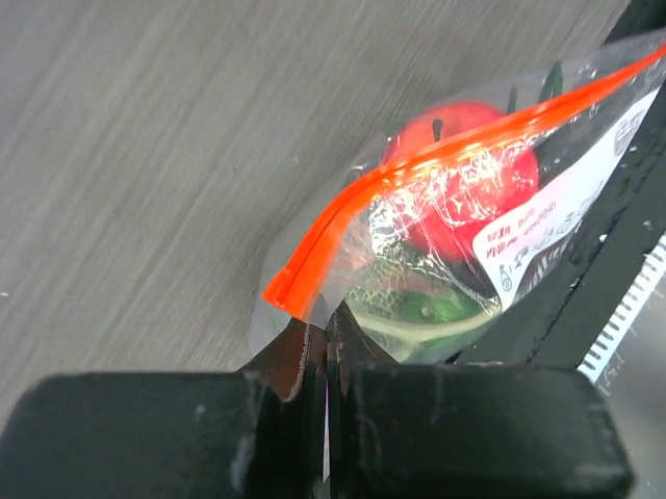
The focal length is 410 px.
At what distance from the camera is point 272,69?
1.130ft

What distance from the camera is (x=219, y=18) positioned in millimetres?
339

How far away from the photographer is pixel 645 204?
0.377 metres

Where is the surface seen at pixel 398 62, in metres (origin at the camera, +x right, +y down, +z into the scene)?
(0.056, -0.164, 0.353)

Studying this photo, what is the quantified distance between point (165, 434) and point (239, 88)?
0.353 metres

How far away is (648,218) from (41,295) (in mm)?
544

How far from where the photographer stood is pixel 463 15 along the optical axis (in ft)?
1.170

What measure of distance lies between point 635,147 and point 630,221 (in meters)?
0.070

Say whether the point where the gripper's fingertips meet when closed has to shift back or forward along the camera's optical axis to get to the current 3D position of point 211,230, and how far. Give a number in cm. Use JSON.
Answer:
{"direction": "forward", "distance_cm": 19.7}

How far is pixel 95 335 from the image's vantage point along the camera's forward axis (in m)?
0.341

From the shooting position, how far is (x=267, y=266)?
351mm

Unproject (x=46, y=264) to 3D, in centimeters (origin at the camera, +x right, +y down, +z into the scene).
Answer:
(-23.9, 1.1, 33.5)

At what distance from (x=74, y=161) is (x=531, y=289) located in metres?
0.410

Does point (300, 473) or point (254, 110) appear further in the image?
point (254, 110)

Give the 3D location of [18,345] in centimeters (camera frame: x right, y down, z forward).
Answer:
(-26.3, 7.8, 33.6)

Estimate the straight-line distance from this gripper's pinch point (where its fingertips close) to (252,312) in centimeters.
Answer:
21.6

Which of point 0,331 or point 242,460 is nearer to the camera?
point 242,460

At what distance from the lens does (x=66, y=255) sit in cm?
33.6

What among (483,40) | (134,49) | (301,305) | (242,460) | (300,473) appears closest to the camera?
(242,460)

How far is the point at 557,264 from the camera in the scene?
0.372 m

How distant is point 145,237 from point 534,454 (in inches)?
14.06

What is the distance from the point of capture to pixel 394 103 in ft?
1.164

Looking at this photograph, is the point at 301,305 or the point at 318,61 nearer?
the point at 301,305

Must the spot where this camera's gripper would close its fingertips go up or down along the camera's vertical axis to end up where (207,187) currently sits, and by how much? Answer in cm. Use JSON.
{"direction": "up", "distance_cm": 7.2}

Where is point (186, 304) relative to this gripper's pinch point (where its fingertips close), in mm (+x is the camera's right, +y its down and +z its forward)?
(-122, 26, 197)

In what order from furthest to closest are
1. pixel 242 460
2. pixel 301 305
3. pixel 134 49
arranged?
pixel 134 49
pixel 301 305
pixel 242 460

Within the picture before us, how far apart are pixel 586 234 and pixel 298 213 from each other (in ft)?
0.872
